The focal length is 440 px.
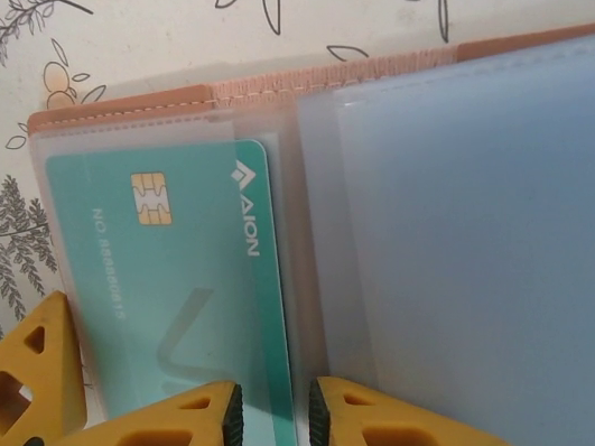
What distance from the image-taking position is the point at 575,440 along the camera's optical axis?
0.078 m

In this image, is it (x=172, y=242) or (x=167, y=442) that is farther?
(x=172, y=242)

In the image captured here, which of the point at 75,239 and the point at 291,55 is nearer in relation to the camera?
the point at 291,55

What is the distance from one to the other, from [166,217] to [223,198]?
1.5 cm

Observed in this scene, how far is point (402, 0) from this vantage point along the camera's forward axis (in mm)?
73

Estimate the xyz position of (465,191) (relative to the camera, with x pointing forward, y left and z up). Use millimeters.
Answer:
(73, -27, 5)

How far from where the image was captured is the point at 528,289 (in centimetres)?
7.4

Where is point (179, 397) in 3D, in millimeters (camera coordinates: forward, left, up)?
(79, 22, -32)

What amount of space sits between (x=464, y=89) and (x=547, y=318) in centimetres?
4.0

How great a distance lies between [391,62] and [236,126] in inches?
1.16

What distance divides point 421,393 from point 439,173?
0.043 meters

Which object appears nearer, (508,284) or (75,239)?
(508,284)

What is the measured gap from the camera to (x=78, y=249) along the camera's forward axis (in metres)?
0.104

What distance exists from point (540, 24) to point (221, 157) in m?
0.055

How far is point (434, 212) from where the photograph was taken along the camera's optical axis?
0.075 meters

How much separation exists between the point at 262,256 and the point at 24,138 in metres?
0.080

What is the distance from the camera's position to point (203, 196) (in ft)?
0.285

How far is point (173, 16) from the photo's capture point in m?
0.090

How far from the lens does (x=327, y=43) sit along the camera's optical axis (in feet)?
0.260

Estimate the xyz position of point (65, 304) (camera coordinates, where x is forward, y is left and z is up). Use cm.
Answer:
(10.9, 5.9, -2.1)

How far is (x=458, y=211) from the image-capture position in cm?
7.4
